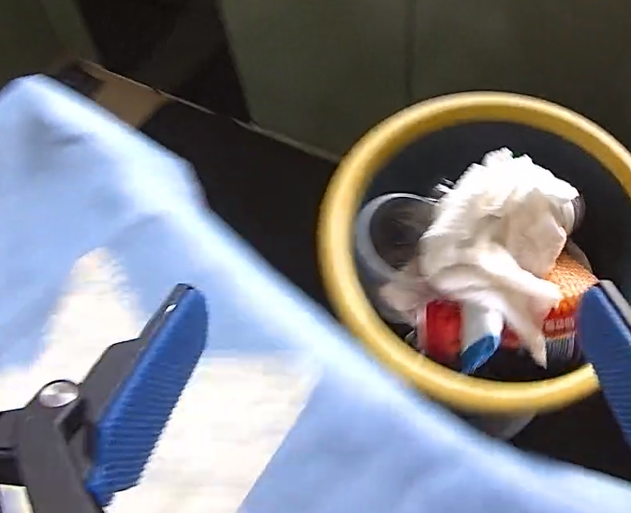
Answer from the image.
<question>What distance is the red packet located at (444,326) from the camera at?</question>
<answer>29.8 cm from the camera.</answer>
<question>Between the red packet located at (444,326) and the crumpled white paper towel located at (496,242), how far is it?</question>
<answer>Straight line: 6.1 cm.</answer>
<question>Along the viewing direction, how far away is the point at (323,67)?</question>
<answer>Close to 83.2 cm.</answer>
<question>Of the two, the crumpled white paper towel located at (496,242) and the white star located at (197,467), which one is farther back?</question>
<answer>Looks like the crumpled white paper towel.</answer>
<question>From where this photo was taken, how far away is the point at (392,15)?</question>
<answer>About 65.3 cm from the camera.</answer>
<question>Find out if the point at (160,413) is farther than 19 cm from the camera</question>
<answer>No</answer>
